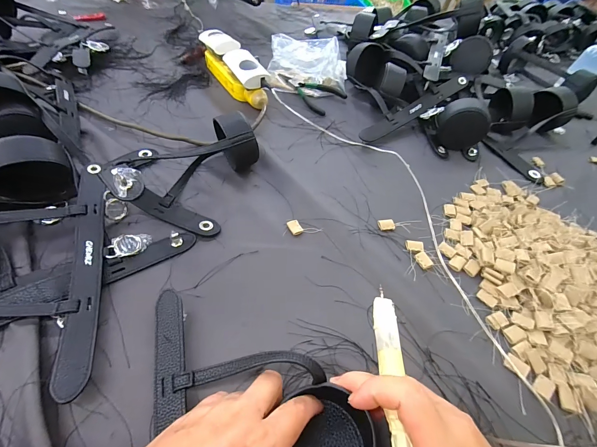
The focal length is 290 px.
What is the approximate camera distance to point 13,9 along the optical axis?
0.562 meters

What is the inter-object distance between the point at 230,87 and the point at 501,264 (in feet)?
1.675

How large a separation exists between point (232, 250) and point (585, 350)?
1.220 ft

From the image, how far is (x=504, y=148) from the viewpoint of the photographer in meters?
0.508

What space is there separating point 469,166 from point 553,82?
0.431m

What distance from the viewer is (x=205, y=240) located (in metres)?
0.341

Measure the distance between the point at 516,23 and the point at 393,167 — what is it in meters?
0.678

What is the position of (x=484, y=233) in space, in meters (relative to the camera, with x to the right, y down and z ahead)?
(0.235, 0.013, 0.368)

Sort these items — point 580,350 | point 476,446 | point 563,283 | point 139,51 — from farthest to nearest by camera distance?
point 139,51
point 563,283
point 580,350
point 476,446

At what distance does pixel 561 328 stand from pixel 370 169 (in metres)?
0.287

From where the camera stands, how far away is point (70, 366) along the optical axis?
0.228 m

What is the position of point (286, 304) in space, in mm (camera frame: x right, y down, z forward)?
(-13, 86, 302)

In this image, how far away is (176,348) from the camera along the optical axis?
24.9cm

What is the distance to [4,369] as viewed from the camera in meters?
0.238

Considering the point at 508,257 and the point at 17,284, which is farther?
the point at 508,257

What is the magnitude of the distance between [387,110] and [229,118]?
279 mm

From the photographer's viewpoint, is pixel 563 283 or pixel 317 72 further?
pixel 317 72

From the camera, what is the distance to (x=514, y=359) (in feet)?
0.918

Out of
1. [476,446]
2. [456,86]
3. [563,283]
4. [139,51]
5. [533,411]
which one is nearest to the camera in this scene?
[476,446]

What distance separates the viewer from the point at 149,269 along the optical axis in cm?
31.2

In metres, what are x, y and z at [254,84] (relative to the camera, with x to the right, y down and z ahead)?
(-0.076, -0.237, 0.492)

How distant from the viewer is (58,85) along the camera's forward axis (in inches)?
18.55

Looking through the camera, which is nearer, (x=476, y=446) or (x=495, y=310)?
(x=476, y=446)
